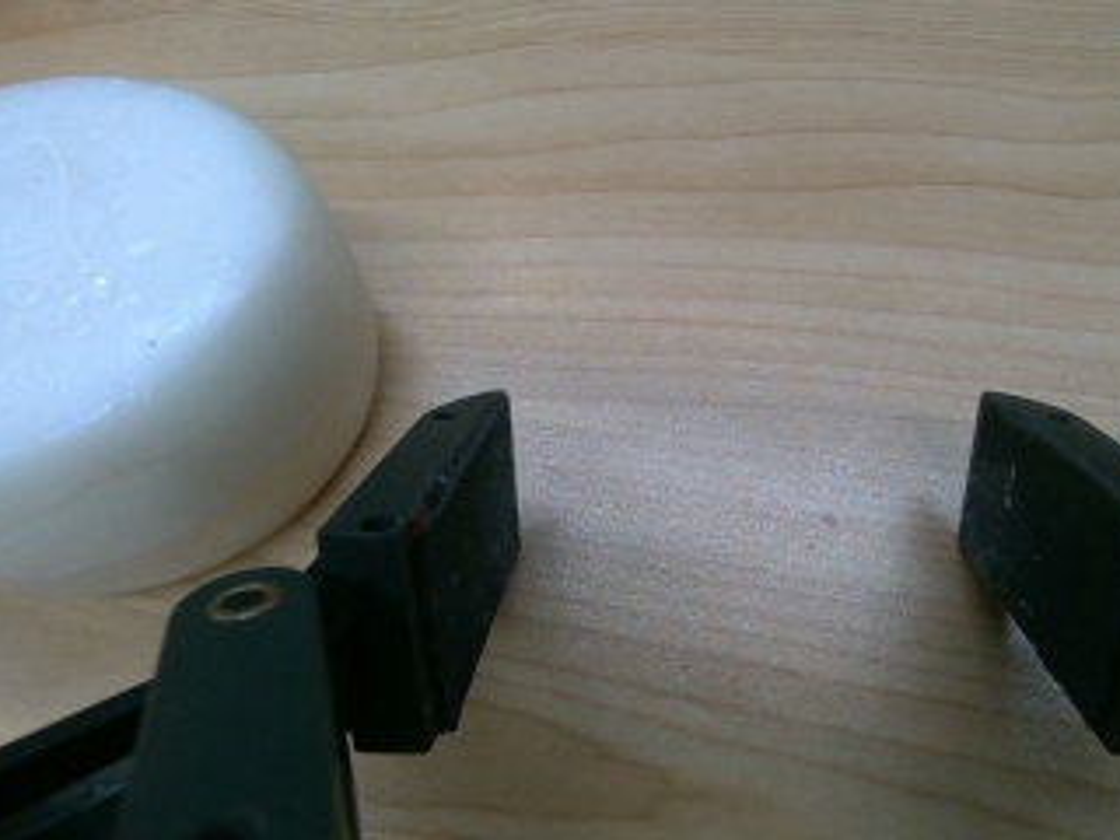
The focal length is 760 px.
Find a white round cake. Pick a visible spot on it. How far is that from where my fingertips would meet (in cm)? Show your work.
Where the fingertips would meet: at (737, 464), depth ≈ 11.2 cm
White round cake: at (155, 323), depth ≈ 8.1 cm
Ahead = object depth − fingertip depth = 8.1 − 11.2 = -3.1 cm
Right of the fingertips ≈ -6.5 cm
Down from the fingertips ≈ -1.7 cm
Distance = √(ahead² + right² + down²) = √((-3.1)² + (-6.5)² + (-1.7)²) = 7.4 cm
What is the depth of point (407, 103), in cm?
15.1
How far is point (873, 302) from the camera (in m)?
0.127
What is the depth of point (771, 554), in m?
0.106
